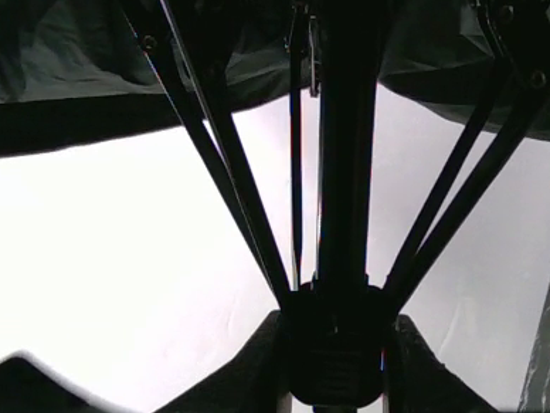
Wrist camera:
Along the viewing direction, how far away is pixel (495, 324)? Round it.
28 inches from the camera.
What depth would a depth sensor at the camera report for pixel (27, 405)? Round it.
Somewhere near 9 inches.
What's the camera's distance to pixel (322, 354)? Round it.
Close to 5 inches.
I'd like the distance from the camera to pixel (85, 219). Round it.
Maybe 29 inches.
